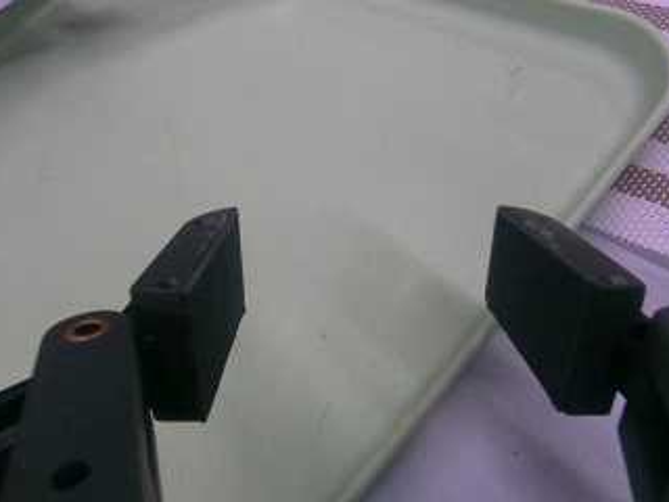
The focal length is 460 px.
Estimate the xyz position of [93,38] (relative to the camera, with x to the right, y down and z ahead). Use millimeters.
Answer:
(-146, -128, 272)

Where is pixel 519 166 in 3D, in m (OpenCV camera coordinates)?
(0.058, -0.027, 0.143)

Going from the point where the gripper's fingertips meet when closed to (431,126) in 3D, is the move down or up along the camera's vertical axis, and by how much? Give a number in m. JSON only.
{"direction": "up", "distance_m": 0.053}

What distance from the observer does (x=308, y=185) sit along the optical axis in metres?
0.166

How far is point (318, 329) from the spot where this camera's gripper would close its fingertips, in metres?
0.031

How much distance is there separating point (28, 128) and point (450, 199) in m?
0.232

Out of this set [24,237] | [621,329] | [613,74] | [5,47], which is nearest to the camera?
[621,329]

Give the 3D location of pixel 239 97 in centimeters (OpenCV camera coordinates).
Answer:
(-4.2, -6.9, 20.2)

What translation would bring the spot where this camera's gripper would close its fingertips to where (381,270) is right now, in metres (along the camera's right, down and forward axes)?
(0.006, -0.002, 0.027)

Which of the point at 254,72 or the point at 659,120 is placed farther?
the point at 254,72

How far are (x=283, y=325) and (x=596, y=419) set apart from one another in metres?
0.087

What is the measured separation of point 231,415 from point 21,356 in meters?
0.093

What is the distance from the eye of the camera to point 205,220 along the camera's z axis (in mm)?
95

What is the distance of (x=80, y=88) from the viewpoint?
248 mm

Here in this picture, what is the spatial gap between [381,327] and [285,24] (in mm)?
163

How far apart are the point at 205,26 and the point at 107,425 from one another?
237mm

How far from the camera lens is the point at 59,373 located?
0.203 feet

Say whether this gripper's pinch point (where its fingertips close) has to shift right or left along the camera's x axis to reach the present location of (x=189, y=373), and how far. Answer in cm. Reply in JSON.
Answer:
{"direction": "left", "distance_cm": 3.2}

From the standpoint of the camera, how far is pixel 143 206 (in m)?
0.187

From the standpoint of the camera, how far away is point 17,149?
0.237m

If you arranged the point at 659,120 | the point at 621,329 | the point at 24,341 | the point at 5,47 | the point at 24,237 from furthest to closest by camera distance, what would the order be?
1. the point at 5,47
2. the point at 24,237
3. the point at 24,341
4. the point at 659,120
5. the point at 621,329

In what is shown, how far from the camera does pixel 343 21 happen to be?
20.6 centimetres

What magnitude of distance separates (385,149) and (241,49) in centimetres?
10.5

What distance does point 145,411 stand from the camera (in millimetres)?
61

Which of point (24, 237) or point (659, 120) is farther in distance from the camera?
point (24, 237)

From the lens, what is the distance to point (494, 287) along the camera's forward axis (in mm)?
100

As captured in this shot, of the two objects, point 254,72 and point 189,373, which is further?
point 254,72
